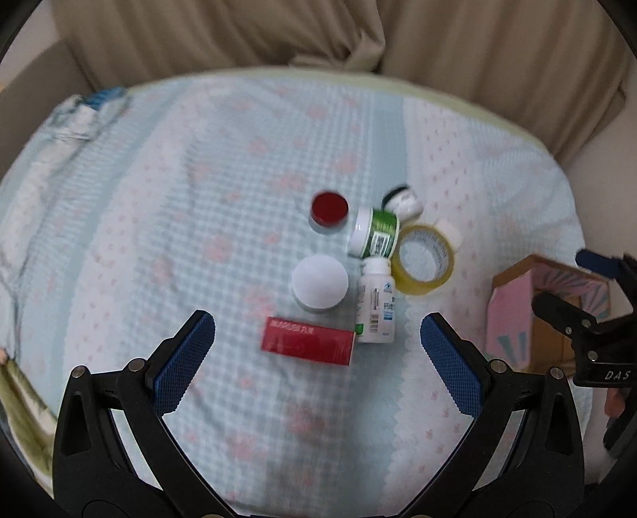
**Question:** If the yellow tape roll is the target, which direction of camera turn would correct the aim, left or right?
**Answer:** Right

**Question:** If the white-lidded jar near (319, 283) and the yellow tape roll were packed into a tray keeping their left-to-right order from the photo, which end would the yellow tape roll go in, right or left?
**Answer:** Right

